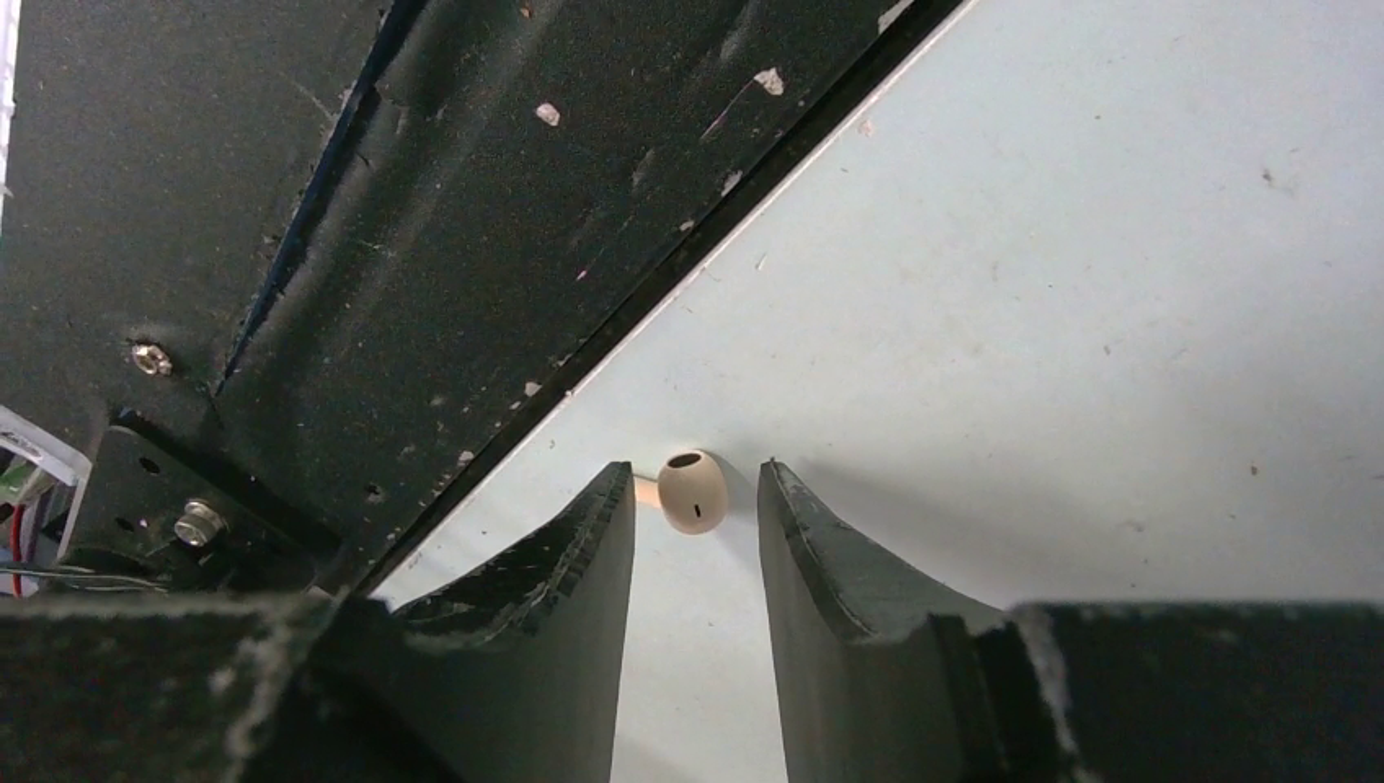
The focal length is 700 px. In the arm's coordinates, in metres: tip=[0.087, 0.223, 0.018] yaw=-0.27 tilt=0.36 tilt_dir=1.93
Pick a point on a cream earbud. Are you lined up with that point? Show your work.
Cream earbud: at (689, 493)
Going straight down, the gripper lands at: (705, 444)
Error right in the picture: about -0.003 m
Error up in the picture: about -0.009 m
Picture right, in the arm's axes = (cos(yaw), sin(yaw)) = (cos(-0.27), sin(-0.27)) = (0.964, -0.267)
Picture up, in the arm's axes = (-sin(yaw), cos(yaw)) = (0.267, 0.964)
Move = error right * picture right + error up * picture up = -0.003 * (0.964, -0.267) + (-0.009) * (0.267, 0.964) = (-0.005, -0.008) m
Target = tip + move = (0.087, 0.223) + (-0.005, -0.008) = (0.082, 0.215) m
Distance to move = sqrt((-0.005)^2 + (-0.008)^2) = 0.009 m
Lined up (within 0.02 m)? 0.009 < 0.02, so yes
